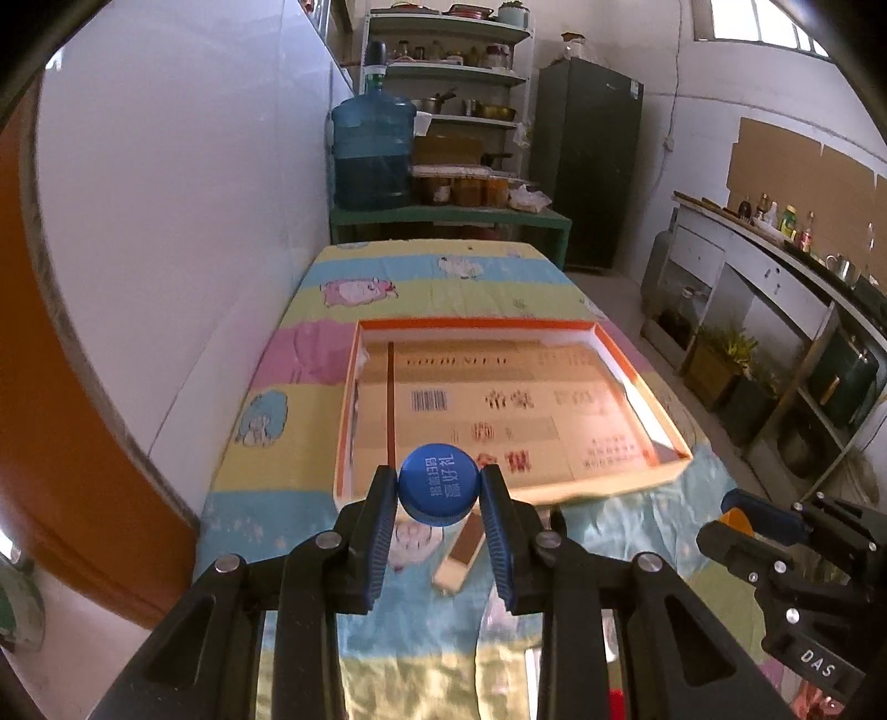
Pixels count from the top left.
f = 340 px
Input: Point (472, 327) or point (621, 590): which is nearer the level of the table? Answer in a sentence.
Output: Point (472, 327) is lower.
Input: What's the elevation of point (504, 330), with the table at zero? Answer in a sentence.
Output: Its height is 0.017 meters.
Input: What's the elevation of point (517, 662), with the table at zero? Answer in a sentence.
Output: It's 0.000 meters up.
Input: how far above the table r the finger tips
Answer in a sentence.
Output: I'd estimate 0.111 meters.
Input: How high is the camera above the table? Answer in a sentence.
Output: It's 0.223 meters up.
